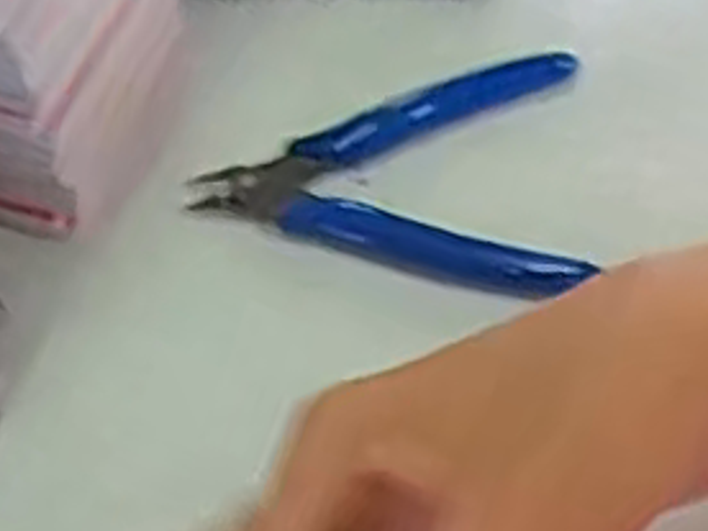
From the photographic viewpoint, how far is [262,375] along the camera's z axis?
402 mm

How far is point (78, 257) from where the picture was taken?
16.86 inches

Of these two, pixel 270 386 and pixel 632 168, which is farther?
pixel 632 168

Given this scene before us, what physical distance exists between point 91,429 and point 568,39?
19.5 cm

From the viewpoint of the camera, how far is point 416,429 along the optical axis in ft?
0.88

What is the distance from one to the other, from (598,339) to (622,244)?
15.9 centimetres

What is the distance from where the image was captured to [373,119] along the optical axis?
45.0 cm

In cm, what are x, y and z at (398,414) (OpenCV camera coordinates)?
(0.9, 2.8, 27.2)

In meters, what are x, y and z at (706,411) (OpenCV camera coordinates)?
(0.066, 0.027, 0.266)

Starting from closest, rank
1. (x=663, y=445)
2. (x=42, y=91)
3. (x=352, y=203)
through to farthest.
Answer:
(x=663, y=445), (x=42, y=91), (x=352, y=203)

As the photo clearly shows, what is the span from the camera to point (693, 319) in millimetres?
271

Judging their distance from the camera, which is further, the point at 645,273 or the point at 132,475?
the point at 132,475

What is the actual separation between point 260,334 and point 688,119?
15.3 centimetres

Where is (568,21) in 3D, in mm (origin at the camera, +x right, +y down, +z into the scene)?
(69, -79, 467)

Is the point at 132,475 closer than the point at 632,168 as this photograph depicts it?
Yes

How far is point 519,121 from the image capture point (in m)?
0.45

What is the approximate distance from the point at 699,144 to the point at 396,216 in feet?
0.33

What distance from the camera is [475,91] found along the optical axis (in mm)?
453

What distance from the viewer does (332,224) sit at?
0.42 metres

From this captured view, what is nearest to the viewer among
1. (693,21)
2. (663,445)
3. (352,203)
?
(663,445)

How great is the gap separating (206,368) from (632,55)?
0.17 meters

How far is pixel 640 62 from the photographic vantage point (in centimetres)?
46.2

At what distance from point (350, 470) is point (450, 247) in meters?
0.15
